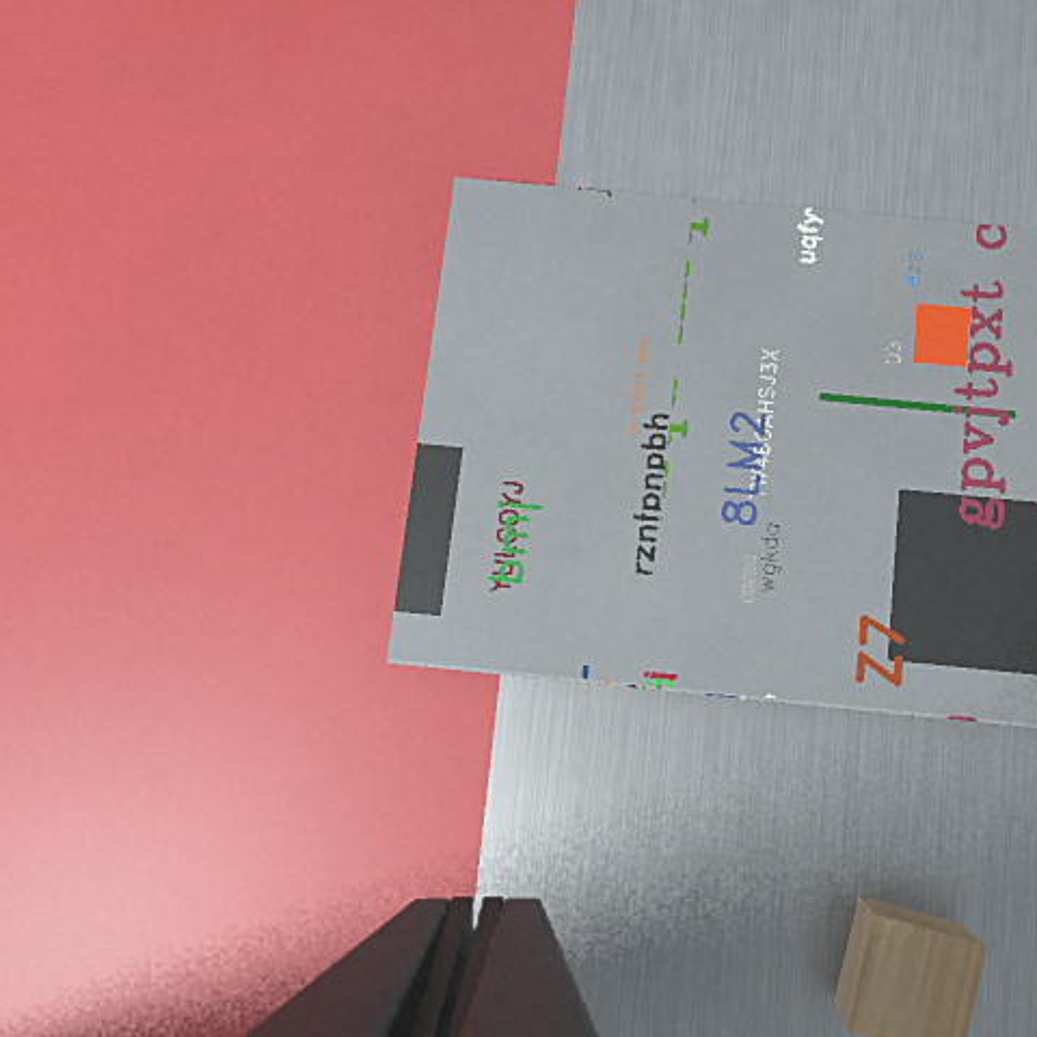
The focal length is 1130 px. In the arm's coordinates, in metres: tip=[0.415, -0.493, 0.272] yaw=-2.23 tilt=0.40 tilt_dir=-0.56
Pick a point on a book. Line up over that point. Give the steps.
Book: at (789, 459)
Spot straight below the gripper: (607, 804)
Gap right in the image ≈ 0.051 m
Gap up in the image ≈ 0.095 m
Image right, in the arm's axes = (cos(yaw), sin(yaw)) = (cos(-2.23), sin(-2.23)) = (-0.612, -0.790)
Image up, in the arm's axes = (-sin(yaw), cos(yaw)) = (0.790, -0.612)
Move = gap right × image right + gap up × image up = 0.051 × (-0.612, -0.790) + 0.095 × (0.790, -0.612) = (0.044, -0.098) m
Goal = tip + move = (0.415, -0.493) + (0.044, -0.098) = (0.459, -0.591) m
Length of the move = √(0.044² + (-0.098)²) = 0.107 m
Lined up before the move (within 0.02 m)? 0.107 ≥ 0.02, so no
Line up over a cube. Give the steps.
Cube: at (908, 973)
Spot straight below the gripper: (607, 804)
Gap right in the image ≈ 0.076 m
Gap up in the image ≈ -0.037 m
Image right, in the arm's axes = (cos(yaw), sin(yaw)) = (cos(-2.23), sin(-2.23)) = (-0.612, -0.790)
Image up, in the arm's axes = (-sin(yaw), cos(yaw)) = (0.790, -0.612)
Move = gap right × image right + gap up × image up = 0.076 × (-0.612, -0.790) + (-0.037) × (0.790, -0.612) = (-0.076, -0.037) m
Goal = tip + move = (0.415, -0.493) + (-0.076, -0.037) = (0.339, -0.530) m
Length of the move = √((-0.076)² + (-0.037)²) = 0.085 m
Lined up before the move (within 0.02 m)? 0.085 ≥ 0.02, so no
